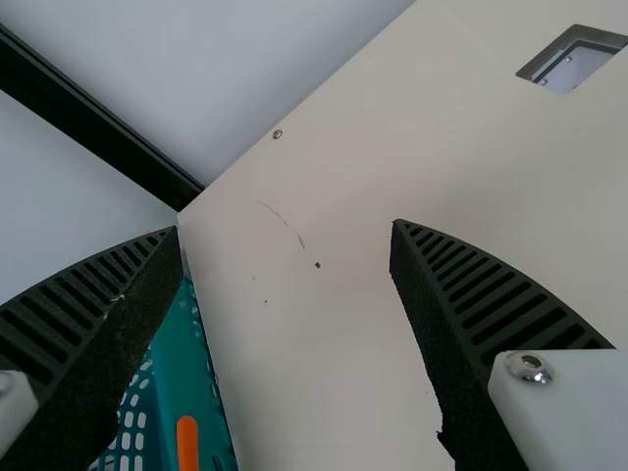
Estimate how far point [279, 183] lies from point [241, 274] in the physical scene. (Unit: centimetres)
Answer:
My estimate is 10.5 cm.
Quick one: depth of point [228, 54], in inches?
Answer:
17.6 in.
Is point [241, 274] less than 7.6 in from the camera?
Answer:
no
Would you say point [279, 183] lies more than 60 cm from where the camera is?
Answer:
no
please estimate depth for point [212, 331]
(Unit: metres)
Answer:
Its depth is about 0.357 m.
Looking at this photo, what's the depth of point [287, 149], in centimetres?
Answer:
It's roughly 43.2 cm from the lens.
